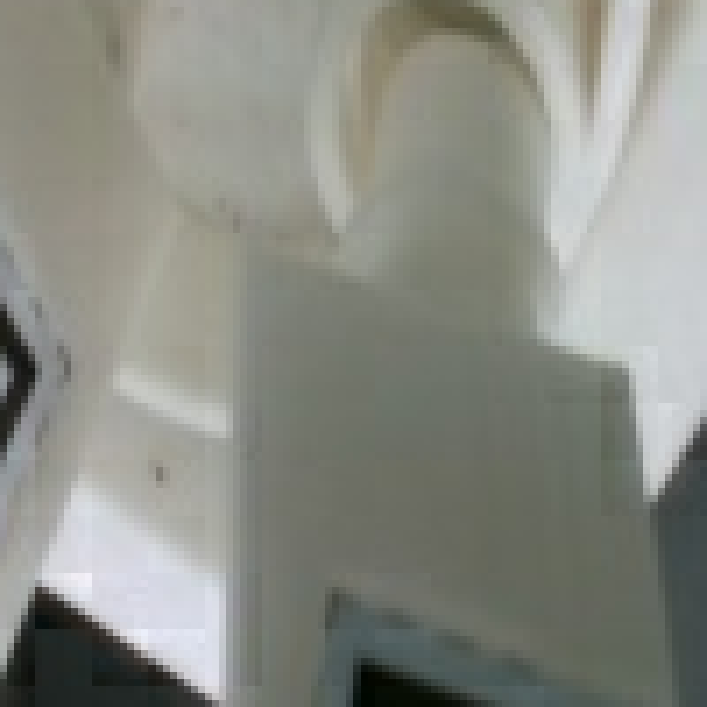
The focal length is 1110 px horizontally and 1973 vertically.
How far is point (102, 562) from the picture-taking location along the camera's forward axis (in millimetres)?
179

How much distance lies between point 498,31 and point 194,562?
0.07 metres

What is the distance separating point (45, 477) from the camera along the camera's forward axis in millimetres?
126

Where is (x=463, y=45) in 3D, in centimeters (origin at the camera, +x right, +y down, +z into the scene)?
(1.2, -1.9, 12.4)

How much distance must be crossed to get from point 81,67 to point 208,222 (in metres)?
0.04

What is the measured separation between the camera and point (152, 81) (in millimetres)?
165

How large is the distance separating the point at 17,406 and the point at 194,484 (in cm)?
5.4

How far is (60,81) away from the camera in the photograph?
129 mm

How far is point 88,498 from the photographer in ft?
0.56

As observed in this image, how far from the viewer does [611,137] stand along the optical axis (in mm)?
124

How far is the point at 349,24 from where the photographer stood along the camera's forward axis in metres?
0.13

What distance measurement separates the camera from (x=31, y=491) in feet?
0.41

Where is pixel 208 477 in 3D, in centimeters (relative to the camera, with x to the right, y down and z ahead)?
(-2.3, 1.1, 17.7)

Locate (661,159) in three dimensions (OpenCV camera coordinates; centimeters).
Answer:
(3.4, -1.2, 12.1)

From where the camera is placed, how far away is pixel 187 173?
171mm
